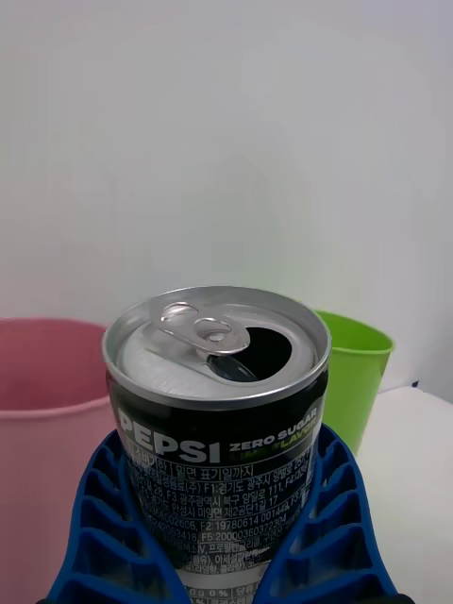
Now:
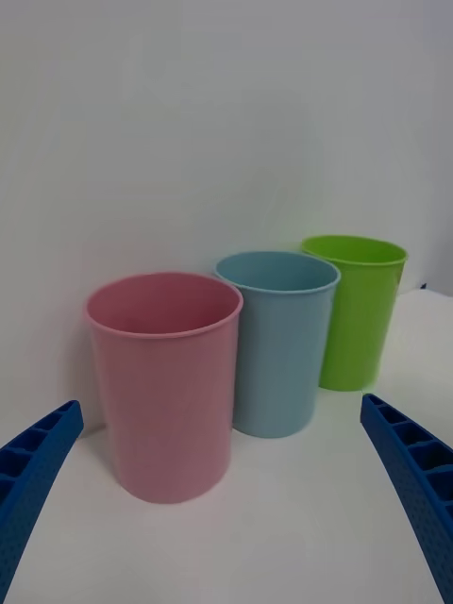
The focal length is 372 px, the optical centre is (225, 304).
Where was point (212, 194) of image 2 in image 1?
[161, 236]
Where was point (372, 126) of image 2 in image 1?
[367, 197]
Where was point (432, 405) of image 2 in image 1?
[414, 550]
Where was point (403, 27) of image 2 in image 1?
[407, 103]
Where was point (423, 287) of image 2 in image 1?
[414, 385]
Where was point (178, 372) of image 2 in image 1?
[15, 472]
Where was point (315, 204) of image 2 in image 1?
[293, 270]
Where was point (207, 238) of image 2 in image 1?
[148, 287]
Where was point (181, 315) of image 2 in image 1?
[88, 380]
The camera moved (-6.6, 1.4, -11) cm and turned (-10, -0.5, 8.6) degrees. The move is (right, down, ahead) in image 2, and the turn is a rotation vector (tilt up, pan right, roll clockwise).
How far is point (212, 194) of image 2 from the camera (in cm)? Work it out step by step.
In image 1: (161, 236)
Lens distortion: small
With the camera's turn undone = (161, 236) rotated by (10, 0.5, -8.6) degrees = (147, 177)
Disparity in x = 147 − 212 = -65 px
Pixels from centre = 147 − 225 = -78 px
Depth = (focal length × move right − pixels from centre × move ahead) ÷ disparity = (372 × (-6.6) − (-78) × (-11)) ÷ (-65) = (-2455.2 − 858) ÷ (-65) = -3313.2 ÷ (-65) = 51.0 cm
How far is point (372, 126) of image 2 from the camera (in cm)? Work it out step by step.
In image 1: (367, 197)
Lens distortion: small
With the camera's turn undone = (367, 197) rotated by (10, 0.5, -8.6) degrees = (357, 99)
Disparity in y = 99 − 126 = -27 px
Pixels from centre = 99 − 304 = -205 px
Depth = (focal length × move down − pixels from centre × move ahead) ÷ disparity = (372 × 1.4 − (-205) × (-11)) ÷ (-27) = (520.8 − 2255) ÷ (-27) = -1734.2 ÷ (-27) = 64.2 cm
